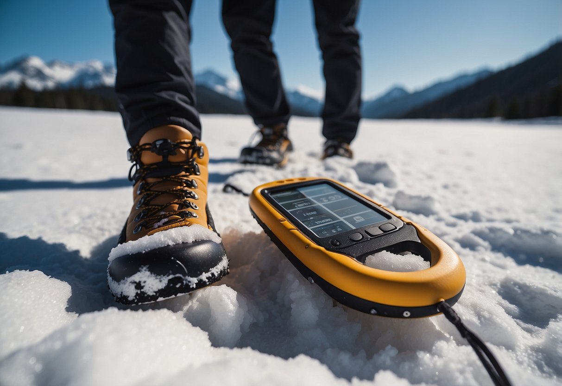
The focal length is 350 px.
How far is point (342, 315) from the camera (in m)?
0.29
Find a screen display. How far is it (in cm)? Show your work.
Pixel: (325, 209)
Opposite edges: (270, 196), (387, 219)
Size in the image = √((387 - 270)² + (219 - 196)²) = 119 px
Real size ≈ 13.3 cm
Depth = focal length × real size / size in the image = 350 × 13.3 / 119 = 39.1 cm
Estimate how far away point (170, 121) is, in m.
0.42
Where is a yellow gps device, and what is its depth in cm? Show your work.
Pixel: (349, 240)
Opposite edges: (251, 194), (457, 299)
Size in the image = √((457 - 251)² + (299 - 194)²) = 231 px
Real size ≈ 21.2 cm
Depth = focal length × real size / size in the image = 350 × 21.2 / 231 = 32.1 cm
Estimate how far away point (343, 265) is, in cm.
27.7
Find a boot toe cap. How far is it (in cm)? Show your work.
Pixel: (167, 271)
Opposite edges: (110, 285), (225, 258)
Size in the image = √((225 - 110)² + (285 - 258)²) = 118 px
Real size ≈ 9.8 cm
Depth = focal length × real size / size in the image = 350 × 9.8 / 118 = 29.1 cm
